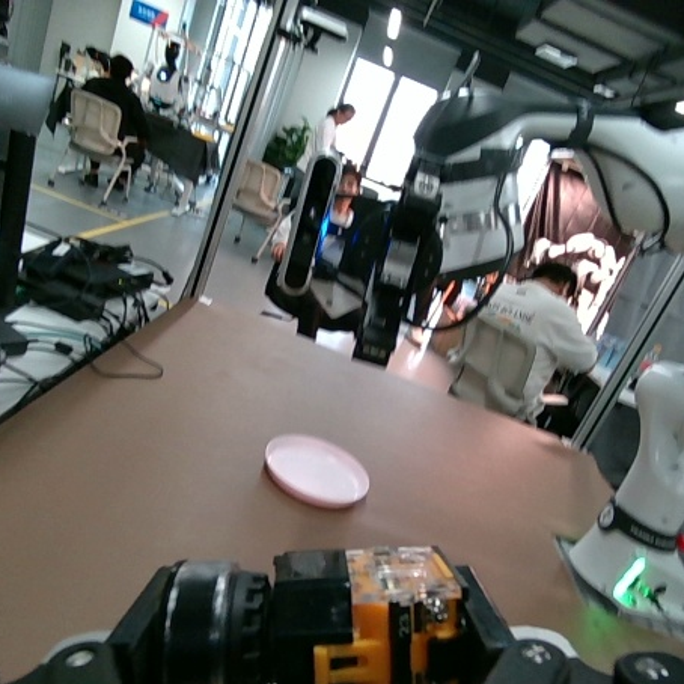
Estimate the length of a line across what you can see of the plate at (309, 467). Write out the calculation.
Actual size ~ 17.9 cm
Edges: (267, 447), (364, 495)
Size in pixels = sqrt((364 - 267)**2 + (495 - 447)**2) = 108 px
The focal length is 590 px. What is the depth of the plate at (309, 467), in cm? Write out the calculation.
Depth = focal length * actual size / size in pixels = 590 * 17.9 / 108 = 97.8 cm
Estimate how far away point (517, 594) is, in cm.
90.6
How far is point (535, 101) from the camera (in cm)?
59.8
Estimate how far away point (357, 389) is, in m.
1.446
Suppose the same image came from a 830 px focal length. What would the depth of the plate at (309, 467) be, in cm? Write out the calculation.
Depth = focal length * actual size / size in pixels = 830 * 17.9 / 108 = 137.6 cm
